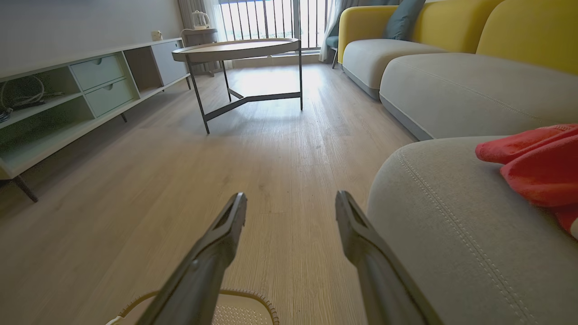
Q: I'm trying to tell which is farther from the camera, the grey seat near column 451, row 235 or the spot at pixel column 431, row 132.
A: the spot at pixel column 431, row 132
